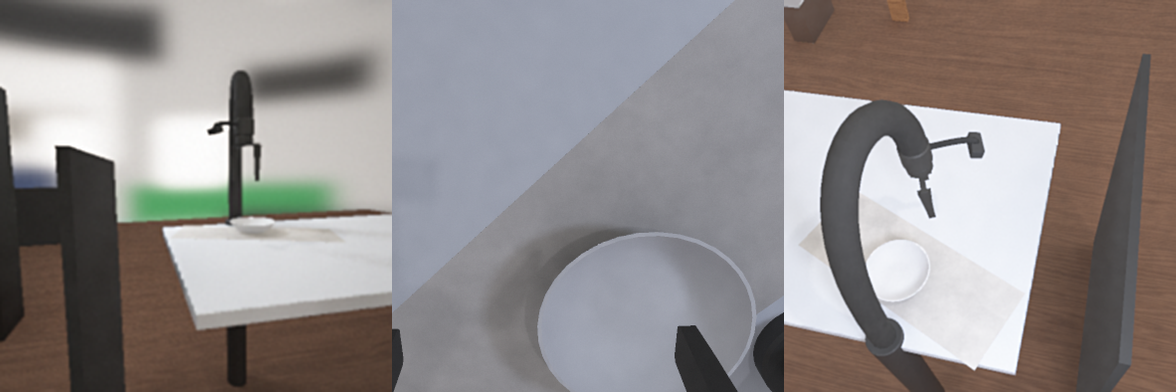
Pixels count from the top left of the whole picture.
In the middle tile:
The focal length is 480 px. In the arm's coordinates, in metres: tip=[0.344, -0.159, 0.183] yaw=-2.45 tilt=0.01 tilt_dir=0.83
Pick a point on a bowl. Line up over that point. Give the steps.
Bowl: pixel (638, 318)
Where the gripper would land: (537, 164)
Offset right in the image ≈ 0.082 m
Offset up in the image ≈ -0.138 m
Image right, in the arm's axes = (cos(yaw), sin(yaw)) = (cos(-2.45), sin(-2.45)) = (-0.770, -0.638)
Image up, in the arm's axes = (-sin(yaw), cos(yaw)) = (0.638, -0.770)
Move = offset right × image right + offset up × image up = 0.082 × (-0.770, -0.638) + (-0.138) × (0.638, -0.770) = (-0.151, 0.054) m
New position = tip + move = (0.344, -0.159) + (-0.151, 0.054) = (0.193, -0.105) m
Length of the move = √((-0.151)² + 0.054²) = 0.160 m
Lined up already (within 0.02 m)? 0.160 ≥ 0.02, so no
